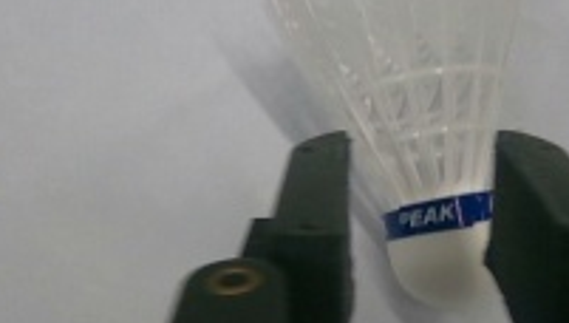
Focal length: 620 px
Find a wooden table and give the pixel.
I don't see the wooden table anywhere in the frame.
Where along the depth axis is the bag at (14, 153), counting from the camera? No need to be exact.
This photo doesn't show any bag.
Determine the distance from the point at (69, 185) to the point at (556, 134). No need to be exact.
~13 cm
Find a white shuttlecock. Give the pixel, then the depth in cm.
(417, 83), 13 cm
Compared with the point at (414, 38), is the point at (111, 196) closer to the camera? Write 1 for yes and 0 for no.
0
